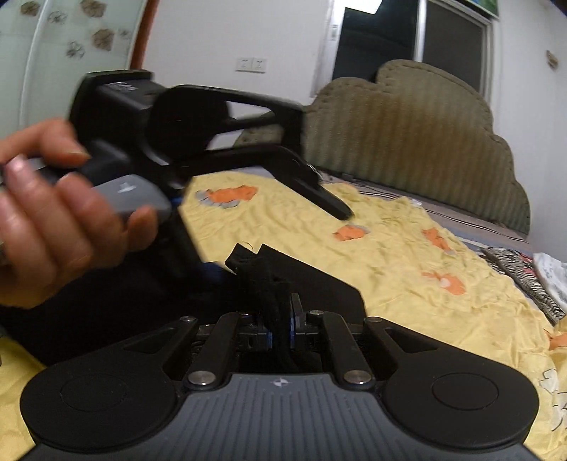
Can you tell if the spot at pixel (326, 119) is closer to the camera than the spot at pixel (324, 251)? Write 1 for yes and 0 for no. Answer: 0
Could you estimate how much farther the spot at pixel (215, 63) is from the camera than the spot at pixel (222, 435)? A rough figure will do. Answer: about 126 centimetres
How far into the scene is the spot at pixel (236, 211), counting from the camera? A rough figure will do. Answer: about 41 centimetres
